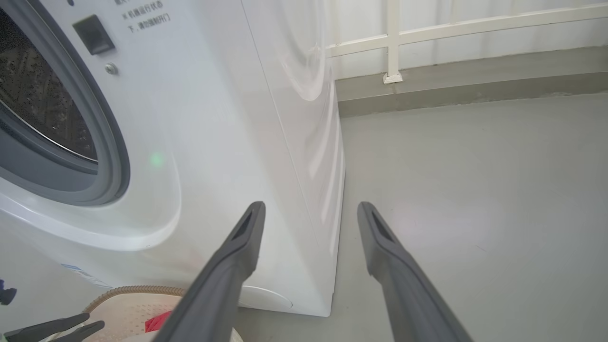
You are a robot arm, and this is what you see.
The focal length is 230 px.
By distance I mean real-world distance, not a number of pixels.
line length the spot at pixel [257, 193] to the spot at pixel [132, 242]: 26.8 centimetres.
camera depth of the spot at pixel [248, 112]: 15.6 centimetres.
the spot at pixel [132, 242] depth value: 33.5 centimetres.
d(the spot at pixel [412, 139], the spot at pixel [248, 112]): 67.9 centimetres.
